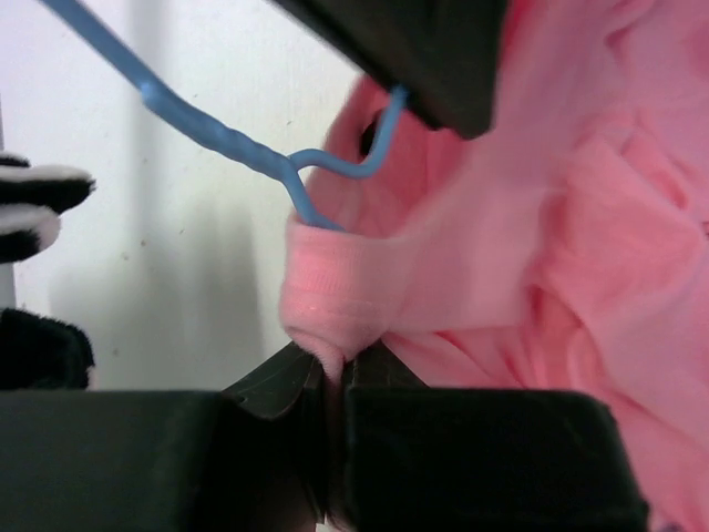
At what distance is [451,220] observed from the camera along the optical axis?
17.8cm

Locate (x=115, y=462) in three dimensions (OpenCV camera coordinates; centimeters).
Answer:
(-1.7, 1.4, 3.1)

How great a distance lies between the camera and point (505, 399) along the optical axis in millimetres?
34

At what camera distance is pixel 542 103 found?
18.9 centimetres

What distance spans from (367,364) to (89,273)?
1.326ft

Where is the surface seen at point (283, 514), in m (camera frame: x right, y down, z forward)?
(-0.012, 0.040, 0.071)

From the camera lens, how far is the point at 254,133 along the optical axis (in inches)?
12.34

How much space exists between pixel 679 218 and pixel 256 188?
0.252 metres

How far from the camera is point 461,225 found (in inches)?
7.19

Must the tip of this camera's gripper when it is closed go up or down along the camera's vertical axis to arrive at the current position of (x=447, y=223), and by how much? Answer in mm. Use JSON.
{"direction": "up", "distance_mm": 36}

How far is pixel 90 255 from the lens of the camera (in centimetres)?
40.5

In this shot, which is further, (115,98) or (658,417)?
(115,98)

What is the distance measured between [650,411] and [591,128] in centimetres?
12.7

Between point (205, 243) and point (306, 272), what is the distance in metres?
0.267

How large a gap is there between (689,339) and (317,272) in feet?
0.573

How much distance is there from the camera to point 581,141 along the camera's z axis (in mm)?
194

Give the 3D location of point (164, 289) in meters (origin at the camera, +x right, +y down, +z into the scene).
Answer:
(-0.162, 0.015, 0.363)

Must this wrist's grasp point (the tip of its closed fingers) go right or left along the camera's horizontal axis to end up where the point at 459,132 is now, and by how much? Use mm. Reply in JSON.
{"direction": "right", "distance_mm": 35}

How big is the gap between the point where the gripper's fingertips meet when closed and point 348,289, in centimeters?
5.4

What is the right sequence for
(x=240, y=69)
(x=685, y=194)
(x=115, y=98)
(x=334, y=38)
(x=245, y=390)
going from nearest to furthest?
(x=245, y=390) → (x=334, y=38) → (x=685, y=194) → (x=240, y=69) → (x=115, y=98)

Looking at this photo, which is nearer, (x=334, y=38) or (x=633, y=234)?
(x=334, y=38)

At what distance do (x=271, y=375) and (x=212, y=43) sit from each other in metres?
0.320

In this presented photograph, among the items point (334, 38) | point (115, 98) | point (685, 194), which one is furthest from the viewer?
point (115, 98)

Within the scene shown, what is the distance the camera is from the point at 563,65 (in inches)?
7.35

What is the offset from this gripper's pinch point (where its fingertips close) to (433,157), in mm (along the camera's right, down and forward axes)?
(38, -64, 31)

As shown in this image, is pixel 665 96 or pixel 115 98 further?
pixel 115 98

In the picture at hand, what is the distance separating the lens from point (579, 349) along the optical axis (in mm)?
194
